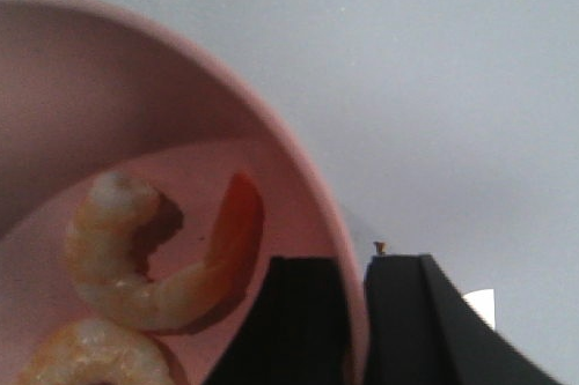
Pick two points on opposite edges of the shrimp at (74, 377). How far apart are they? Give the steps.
True size: about 3.8 cm
Endpoints: (17, 377), (169, 377)
Apparent size = 169 - 17 = 152 px
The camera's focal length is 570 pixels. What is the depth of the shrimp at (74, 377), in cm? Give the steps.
Depth = focal length * true size / apparent size = 570 * 3.8 / 152 = 14.2 cm
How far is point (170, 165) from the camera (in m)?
0.157
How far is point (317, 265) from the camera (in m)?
0.103
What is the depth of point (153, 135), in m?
0.153
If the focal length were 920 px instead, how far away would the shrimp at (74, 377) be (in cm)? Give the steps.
Depth = focal length * true size / apparent size = 920 * 3.8 / 152 = 23.0 cm
